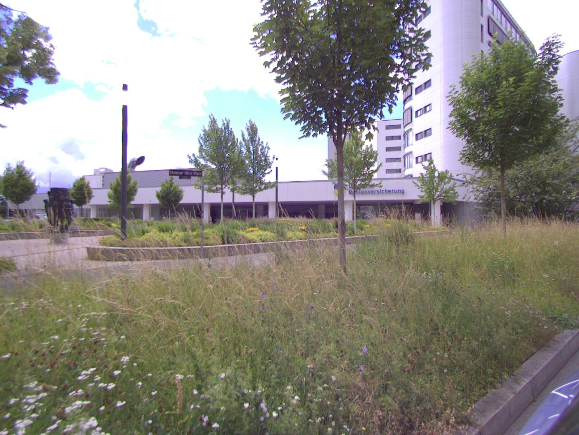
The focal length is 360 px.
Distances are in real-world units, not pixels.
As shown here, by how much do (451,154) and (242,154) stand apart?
3350 centimetres

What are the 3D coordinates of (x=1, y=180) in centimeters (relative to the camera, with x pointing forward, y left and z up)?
(2928, 2428, 302)

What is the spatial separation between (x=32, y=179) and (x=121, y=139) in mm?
24202

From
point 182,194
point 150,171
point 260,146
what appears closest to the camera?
point 260,146

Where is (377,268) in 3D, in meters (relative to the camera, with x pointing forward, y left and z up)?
(7.06, -1.69, -0.95)

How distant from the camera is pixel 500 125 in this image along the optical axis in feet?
35.6

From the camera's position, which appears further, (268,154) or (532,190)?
(268,154)

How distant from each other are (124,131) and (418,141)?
47.3m

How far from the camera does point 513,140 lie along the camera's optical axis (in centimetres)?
1217

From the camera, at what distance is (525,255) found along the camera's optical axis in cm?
745

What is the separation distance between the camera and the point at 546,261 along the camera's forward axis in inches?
293

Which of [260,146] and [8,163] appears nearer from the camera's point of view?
[260,146]

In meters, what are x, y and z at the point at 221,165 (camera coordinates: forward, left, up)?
(20.54, 3.94, 2.89)

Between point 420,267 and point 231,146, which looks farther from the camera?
point 231,146

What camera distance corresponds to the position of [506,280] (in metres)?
6.61

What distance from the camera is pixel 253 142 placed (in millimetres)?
23120

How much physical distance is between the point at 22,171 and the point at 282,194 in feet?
88.2

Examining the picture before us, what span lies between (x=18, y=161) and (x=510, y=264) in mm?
36840

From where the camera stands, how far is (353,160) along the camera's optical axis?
69.0 feet

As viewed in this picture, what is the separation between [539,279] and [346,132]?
143 inches

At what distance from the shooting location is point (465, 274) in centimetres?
643

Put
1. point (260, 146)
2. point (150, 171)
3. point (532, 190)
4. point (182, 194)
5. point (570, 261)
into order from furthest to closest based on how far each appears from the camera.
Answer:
point (150, 171)
point (182, 194)
point (260, 146)
point (532, 190)
point (570, 261)

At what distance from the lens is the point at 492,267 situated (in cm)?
685
